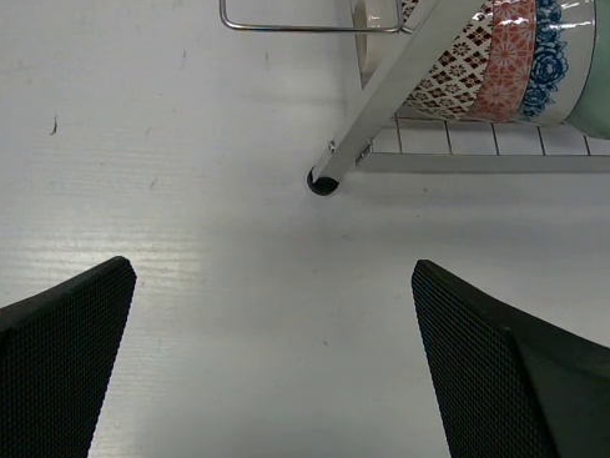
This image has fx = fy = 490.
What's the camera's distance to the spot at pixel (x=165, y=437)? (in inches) The camera is 12.0 in from the spot at pixel (x=165, y=437).
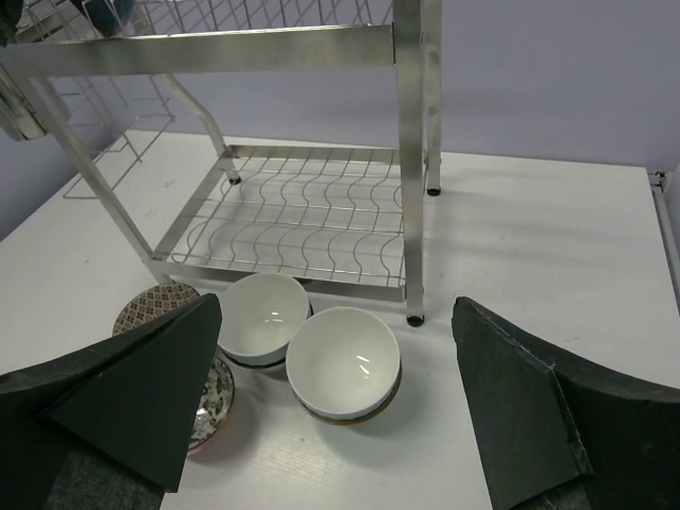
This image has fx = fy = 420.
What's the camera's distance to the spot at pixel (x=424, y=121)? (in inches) The camera is 13.6 in from the spot at pixel (x=424, y=121).
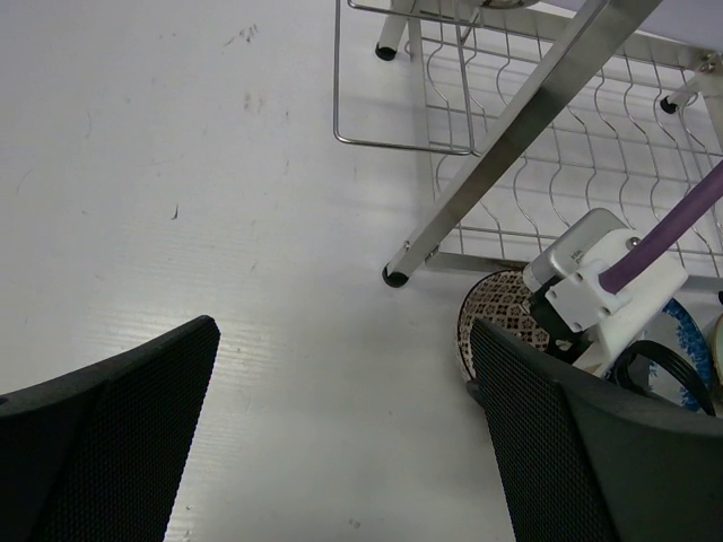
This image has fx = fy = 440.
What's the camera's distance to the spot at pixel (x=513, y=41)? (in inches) The camera is 20.7 in from the spot at pixel (x=513, y=41).
